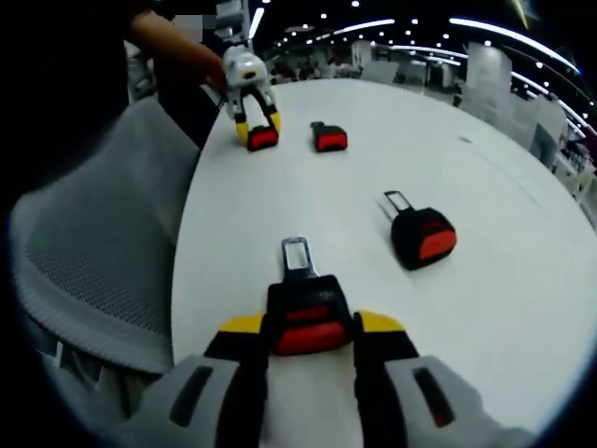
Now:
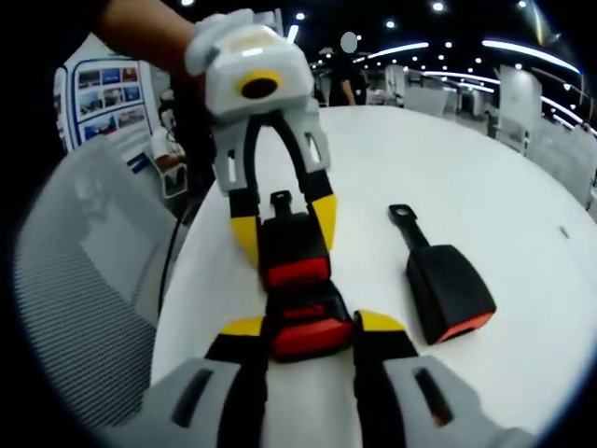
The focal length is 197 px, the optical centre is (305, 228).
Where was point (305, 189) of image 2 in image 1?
[266, 113]
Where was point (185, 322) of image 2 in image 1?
[211, 169]
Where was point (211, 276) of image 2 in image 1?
[222, 155]
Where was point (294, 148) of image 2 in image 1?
[261, 98]
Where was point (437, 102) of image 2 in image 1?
[388, 72]
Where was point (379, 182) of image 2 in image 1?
[311, 117]
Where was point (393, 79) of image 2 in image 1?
[359, 54]
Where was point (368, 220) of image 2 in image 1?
[299, 129]
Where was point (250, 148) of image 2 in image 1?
[243, 99]
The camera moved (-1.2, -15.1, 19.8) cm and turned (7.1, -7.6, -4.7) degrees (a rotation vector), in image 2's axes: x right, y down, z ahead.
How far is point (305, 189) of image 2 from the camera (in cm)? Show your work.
In image 1: (266, 113)
Lens distortion: too large to triangulate
Depth by eye ≈ 16.0 cm
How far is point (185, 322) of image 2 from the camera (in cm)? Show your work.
In image 1: (211, 169)
Lens distortion: too large to triangulate
Depth by eye ≈ 12.7 cm
